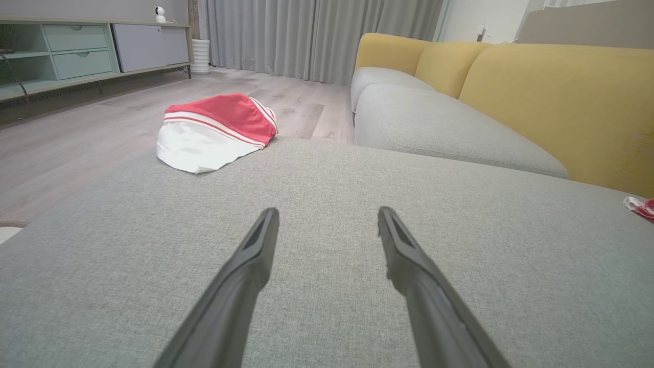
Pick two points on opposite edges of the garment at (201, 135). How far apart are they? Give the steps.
Real size ≈ 19.6 cm
Opposite edges: (157, 146), (275, 119)
Size in the image = sqrt((275 - 157)^2 + (146 - 119)^2) = 121 px
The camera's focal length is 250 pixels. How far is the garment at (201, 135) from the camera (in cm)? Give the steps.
Depth = focal length * real size / size in the image = 250 * 19.6 / 121 = 40.5 cm
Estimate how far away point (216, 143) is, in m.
0.389
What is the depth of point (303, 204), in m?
0.286
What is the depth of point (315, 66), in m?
3.481
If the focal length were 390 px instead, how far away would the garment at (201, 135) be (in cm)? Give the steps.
Depth = focal length * real size / size in the image = 390 * 19.6 / 121 = 63.2 cm
